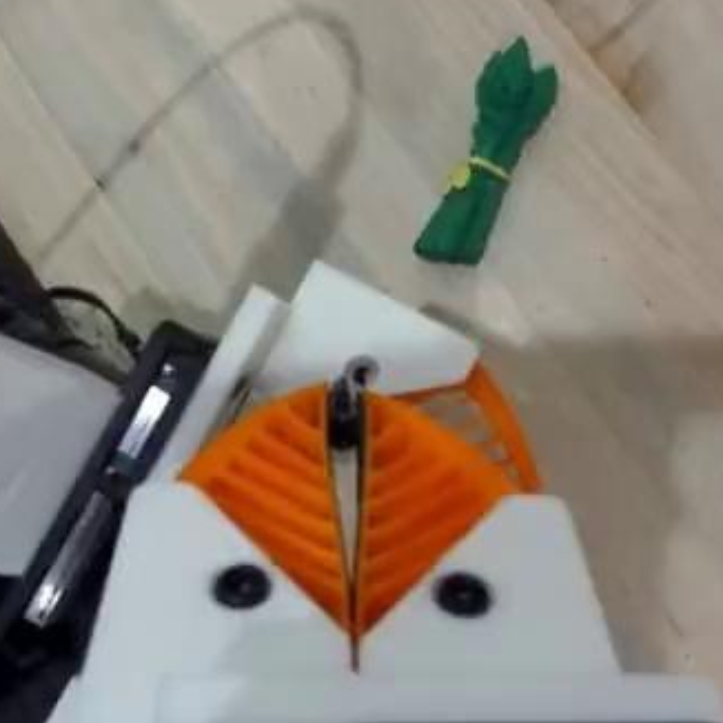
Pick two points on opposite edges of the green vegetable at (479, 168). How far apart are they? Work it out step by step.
Actual size: about 9.6 cm
Edges: (435, 262), (531, 59)
Size in pixels = sqrt((531 - 435)^2 + (262 - 59)^2) = 225 px
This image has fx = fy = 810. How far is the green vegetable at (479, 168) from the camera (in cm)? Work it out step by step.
Distance = focal length * actual size / size in pixels = 810 * 9.6 / 225 = 34.6 cm
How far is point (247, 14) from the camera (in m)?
0.408
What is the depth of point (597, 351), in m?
0.369
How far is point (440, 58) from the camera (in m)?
0.384
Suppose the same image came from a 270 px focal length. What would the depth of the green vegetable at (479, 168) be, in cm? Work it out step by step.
Distance = focal length * actual size / size in pixels = 270 * 9.6 / 225 = 11.5 cm
